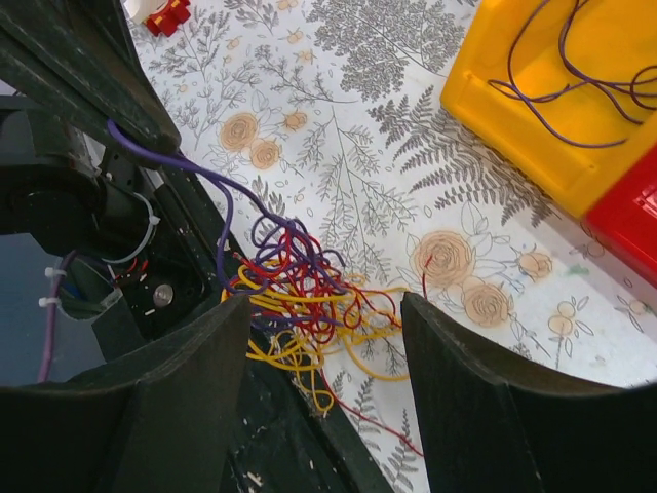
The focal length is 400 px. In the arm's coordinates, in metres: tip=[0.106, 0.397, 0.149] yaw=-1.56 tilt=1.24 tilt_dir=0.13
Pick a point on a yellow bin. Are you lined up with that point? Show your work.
Yellow bin: at (612, 36)
Where the gripper would land, going straight down: (393, 344)
Error right in the image ≈ 0.164 m
Error up in the image ≈ 0.198 m
Image right, in the arm's axes = (cos(yaw), sin(yaw)) = (cos(-1.56), sin(-1.56)) = (0.011, -1.000)
Image up, in the arm's axes = (-sin(yaw), cos(yaw)) = (1.000, 0.011)
Move = error right × image right + error up × image up = 0.164 × (0.011, -1.000) + 0.198 × (1.000, 0.011) = (0.200, -0.162) m
New position = tip + move = (0.106, 0.397) + (0.200, -0.162) = (0.306, 0.235) m
Length of the move = √(0.200² + (-0.162)²) = 0.257 m
Lined up (within 0.02 m)? 0.257 ≥ 0.02, so no
